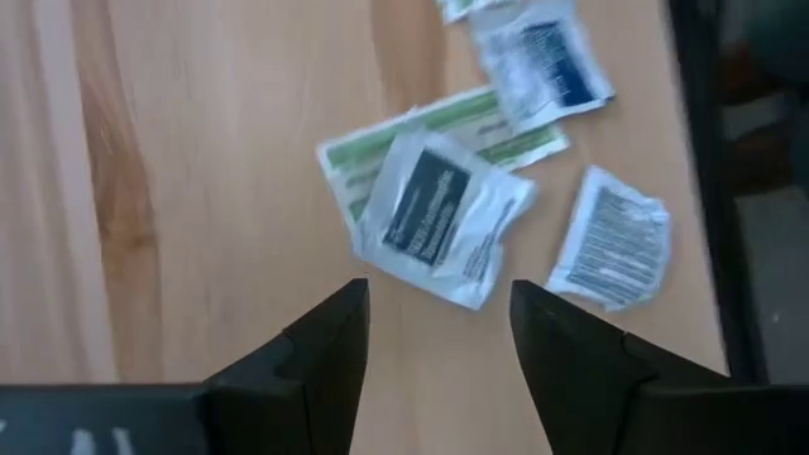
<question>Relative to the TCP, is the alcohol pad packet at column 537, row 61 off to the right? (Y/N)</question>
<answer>Y</answer>
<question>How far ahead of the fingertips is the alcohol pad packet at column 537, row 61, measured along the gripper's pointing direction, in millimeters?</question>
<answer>75</answer>
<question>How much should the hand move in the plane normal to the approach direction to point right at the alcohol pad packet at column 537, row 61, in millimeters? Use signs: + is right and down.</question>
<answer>40, -63</answer>
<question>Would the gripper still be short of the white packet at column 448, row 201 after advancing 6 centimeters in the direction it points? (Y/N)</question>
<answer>N</answer>
